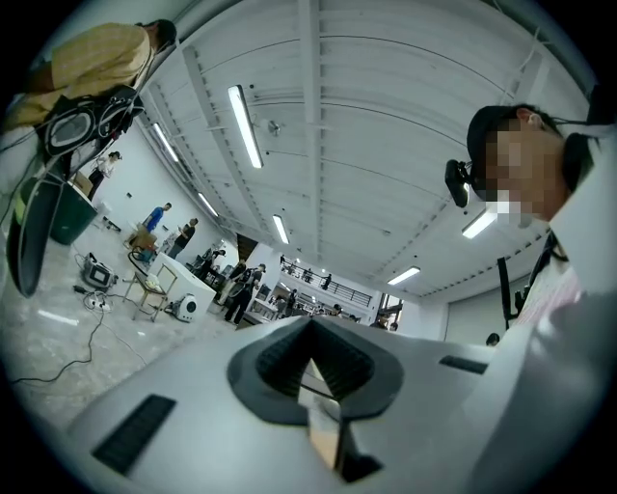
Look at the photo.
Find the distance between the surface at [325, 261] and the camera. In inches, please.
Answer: 159.1 inches, roughly.
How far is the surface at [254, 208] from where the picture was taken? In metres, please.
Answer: About 3.378 metres from the camera.
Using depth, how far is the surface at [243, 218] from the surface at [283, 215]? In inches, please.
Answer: About 65.7 inches, straight-line.
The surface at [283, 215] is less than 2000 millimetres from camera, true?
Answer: No
